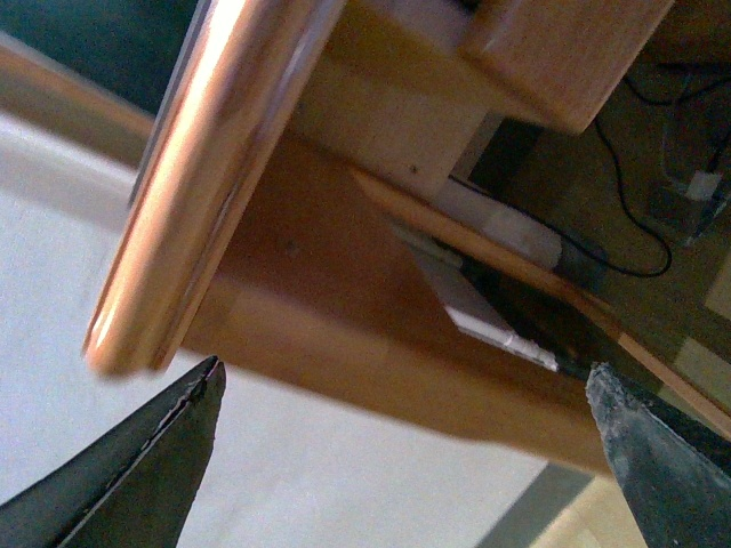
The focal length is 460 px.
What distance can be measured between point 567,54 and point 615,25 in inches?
0.58

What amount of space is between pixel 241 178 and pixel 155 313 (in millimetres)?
48

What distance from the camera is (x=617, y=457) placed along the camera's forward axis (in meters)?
0.09

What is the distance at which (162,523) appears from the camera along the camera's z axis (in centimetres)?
7.7

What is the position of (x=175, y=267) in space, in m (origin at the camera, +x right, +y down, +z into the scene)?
(-0.053, -0.004, 0.128)

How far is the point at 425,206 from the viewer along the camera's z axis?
66.0cm

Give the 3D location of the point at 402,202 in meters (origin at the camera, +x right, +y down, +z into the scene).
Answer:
(0.052, -0.108, 0.635)

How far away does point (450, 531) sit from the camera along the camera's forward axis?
0.75 meters

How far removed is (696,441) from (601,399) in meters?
0.02

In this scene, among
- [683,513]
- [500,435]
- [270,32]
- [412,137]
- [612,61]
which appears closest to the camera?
[683,513]

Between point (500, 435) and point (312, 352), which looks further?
point (500, 435)

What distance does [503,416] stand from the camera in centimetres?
21.5

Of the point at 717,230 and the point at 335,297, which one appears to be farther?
the point at 717,230

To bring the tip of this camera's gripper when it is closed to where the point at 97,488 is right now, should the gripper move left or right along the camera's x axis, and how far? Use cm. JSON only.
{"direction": "left", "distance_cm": 4.6}

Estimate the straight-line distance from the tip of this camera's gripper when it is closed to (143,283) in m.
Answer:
0.08

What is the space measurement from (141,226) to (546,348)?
2.490 feet

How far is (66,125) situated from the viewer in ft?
1.30

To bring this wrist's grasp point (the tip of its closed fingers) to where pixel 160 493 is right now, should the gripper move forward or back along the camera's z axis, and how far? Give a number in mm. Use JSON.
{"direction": "back", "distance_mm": 27}

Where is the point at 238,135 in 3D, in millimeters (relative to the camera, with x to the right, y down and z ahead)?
(-32, -37, 115)

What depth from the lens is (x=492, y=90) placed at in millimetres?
152

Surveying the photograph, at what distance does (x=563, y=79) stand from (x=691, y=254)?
767mm

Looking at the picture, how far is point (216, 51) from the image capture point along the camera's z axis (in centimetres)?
10.9

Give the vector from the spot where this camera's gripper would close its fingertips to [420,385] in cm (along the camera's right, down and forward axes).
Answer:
(1.5, 2.3, 9.3)

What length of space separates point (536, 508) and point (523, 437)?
66.2 centimetres

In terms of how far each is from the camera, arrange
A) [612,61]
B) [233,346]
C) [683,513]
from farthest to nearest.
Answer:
[233,346], [612,61], [683,513]

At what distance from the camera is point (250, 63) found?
109 millimetres

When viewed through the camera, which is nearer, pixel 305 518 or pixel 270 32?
pixel 270 32
